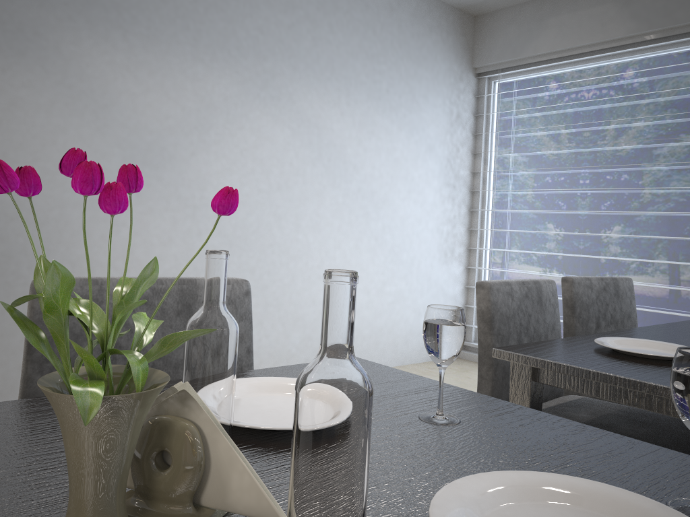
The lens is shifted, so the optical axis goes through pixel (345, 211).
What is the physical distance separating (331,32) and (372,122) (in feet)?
1.97

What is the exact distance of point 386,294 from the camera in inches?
151

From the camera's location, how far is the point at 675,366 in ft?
1.72

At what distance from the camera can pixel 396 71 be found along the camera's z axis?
12.7 feet

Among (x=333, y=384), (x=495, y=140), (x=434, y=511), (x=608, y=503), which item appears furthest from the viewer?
(x=495, y=140)

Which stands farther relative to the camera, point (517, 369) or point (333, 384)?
point (517, 369)

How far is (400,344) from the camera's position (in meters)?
3.91

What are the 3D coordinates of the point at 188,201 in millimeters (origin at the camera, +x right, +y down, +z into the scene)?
(-766, -49, 2913)

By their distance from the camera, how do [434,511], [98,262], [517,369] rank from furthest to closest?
[98,262] → [517,369] → [434,511]

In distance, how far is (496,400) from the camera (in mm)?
838

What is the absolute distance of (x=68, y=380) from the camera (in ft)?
1.33

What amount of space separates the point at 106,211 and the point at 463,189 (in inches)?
160

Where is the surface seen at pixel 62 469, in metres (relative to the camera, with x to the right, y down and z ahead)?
(-0.25, 0.23, 0.53)

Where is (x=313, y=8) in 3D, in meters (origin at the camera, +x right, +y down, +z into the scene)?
(-0.18, -1.16, 3.40)

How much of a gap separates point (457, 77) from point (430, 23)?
1.45 ft

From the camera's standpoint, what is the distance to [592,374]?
109 cm

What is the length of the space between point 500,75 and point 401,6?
95 centimetres

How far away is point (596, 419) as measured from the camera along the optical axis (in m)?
1.37

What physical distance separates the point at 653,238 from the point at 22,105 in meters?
3.36

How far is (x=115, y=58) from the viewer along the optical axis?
2.67 metres

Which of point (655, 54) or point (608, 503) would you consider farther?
point (655, 54)

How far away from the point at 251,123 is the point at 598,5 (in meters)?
2.27
